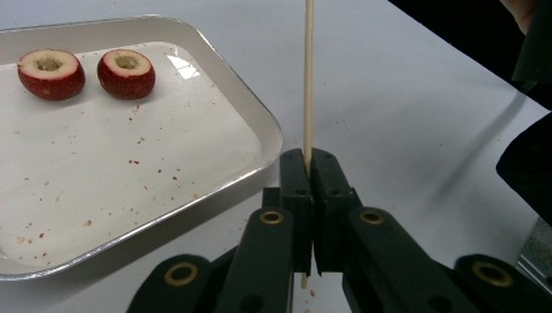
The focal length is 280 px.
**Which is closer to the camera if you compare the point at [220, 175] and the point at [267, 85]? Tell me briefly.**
It's the point at [220, 175].

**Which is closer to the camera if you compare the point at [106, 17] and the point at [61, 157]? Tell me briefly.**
It's the point at [61, 157].

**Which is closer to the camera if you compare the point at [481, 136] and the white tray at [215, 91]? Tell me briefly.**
It's the white tray at [215, 91].

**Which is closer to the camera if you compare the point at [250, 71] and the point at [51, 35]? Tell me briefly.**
It's the point at [51, 35].

